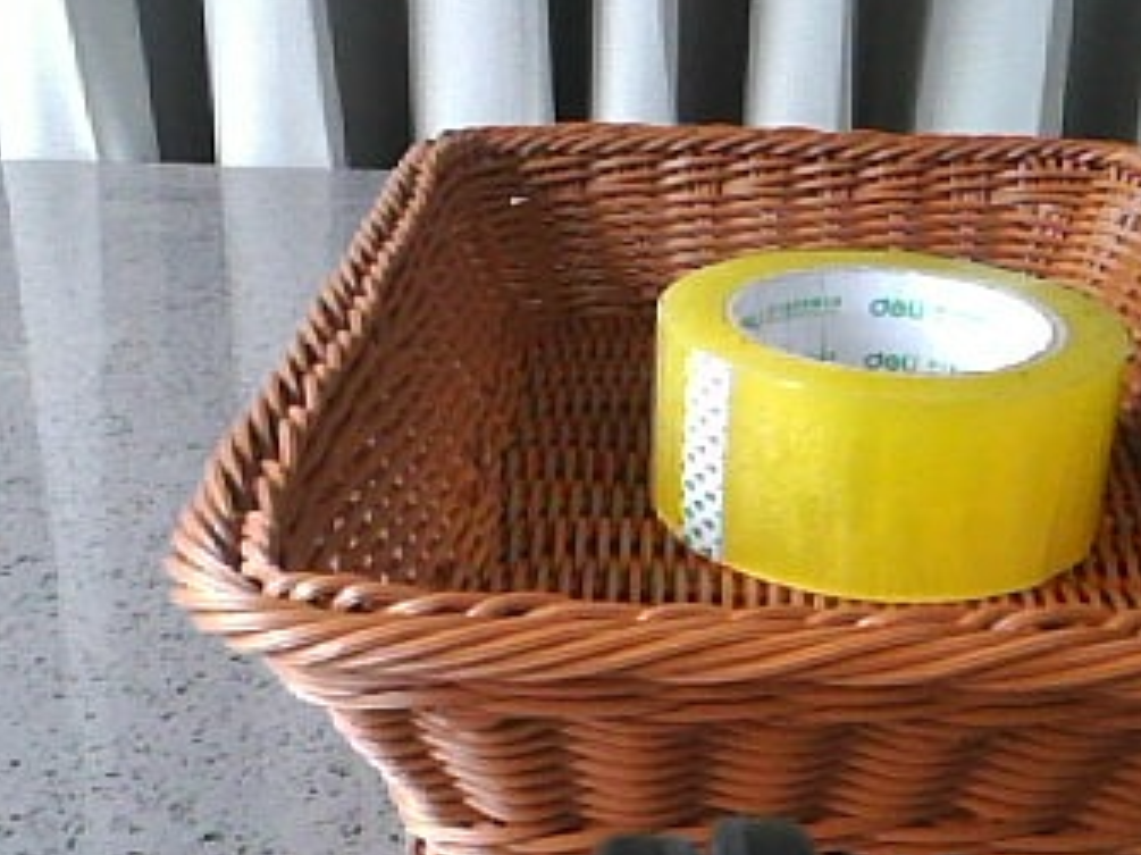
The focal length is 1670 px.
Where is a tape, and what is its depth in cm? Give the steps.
Position in the image: (887, 420)
Edge pixels: (654, 414), (1113, 435)
Apparent size = √((1113 − 654)² + (435 − 414)²) = 459 px
True size ≈ 10.5 cm
Depth = focal length × true size / apparent size = 1670 × 10.5 / 459 = 38.2 cm
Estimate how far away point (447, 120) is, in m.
0.747
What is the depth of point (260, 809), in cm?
31.2
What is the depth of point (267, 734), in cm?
33.5
